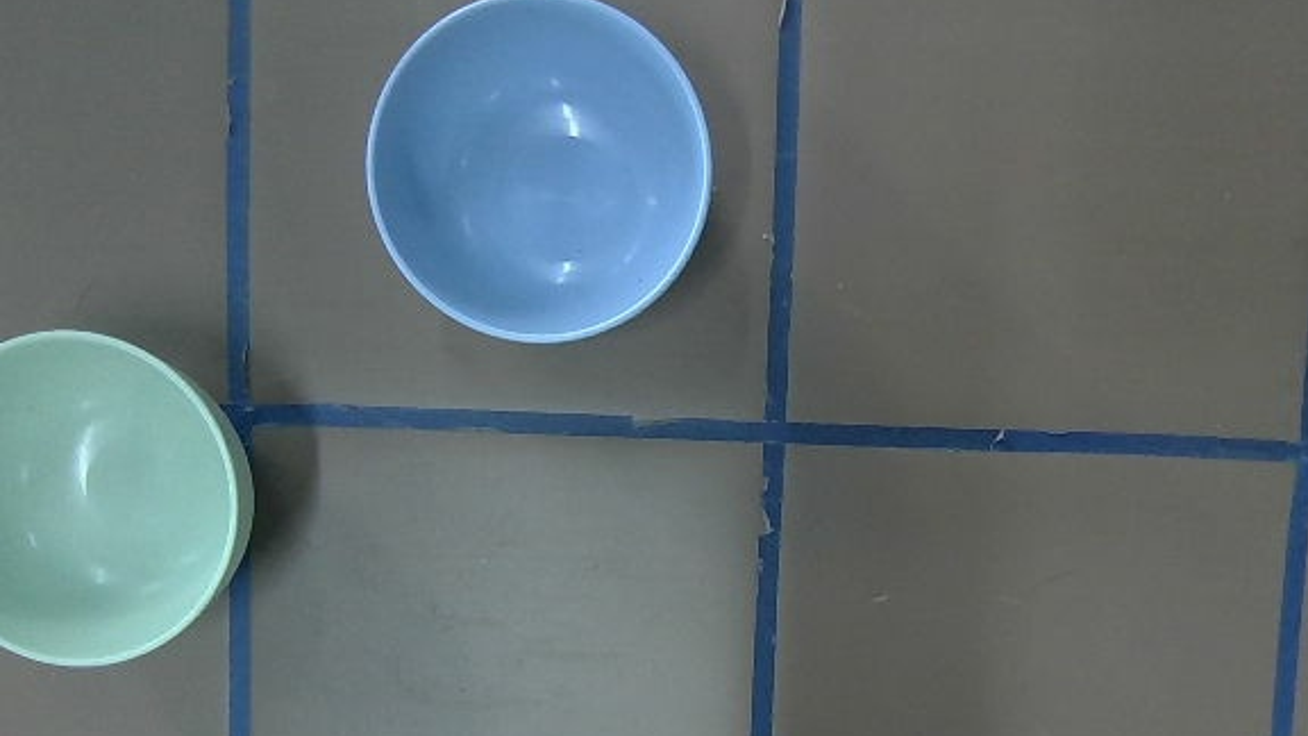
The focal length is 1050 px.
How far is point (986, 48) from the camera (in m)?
0.462
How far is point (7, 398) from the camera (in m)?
0.441
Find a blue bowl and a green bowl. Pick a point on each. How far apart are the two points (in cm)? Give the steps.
Blue bowl: at (539, 164), depth ≈ 45.6 cm
Green bowl: at (105, 496), depth ≈ 47.1 cm
Offset across the image ≈ 24.4 cm
Depth offset = 47.1 − 45.6 = 1.5 cm
Total distance = √(offset across the image² + depth offset²) = √(24.4² + 1.5²) = 24.4 cm
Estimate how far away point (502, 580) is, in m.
0.482
